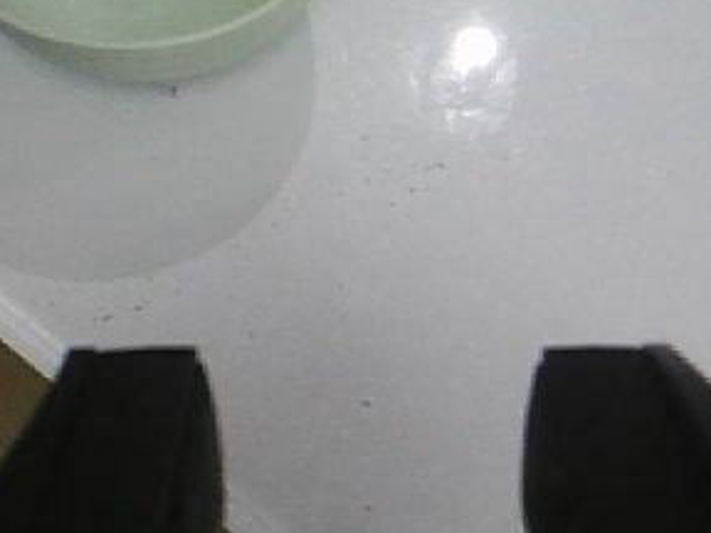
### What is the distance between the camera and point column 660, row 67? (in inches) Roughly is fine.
16 in

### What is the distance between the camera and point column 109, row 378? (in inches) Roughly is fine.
4 in

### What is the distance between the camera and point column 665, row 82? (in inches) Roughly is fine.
16 in

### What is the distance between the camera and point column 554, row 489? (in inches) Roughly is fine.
4 in

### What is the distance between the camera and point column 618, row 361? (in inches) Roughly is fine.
4 in

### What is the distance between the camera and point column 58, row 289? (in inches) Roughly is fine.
15 in

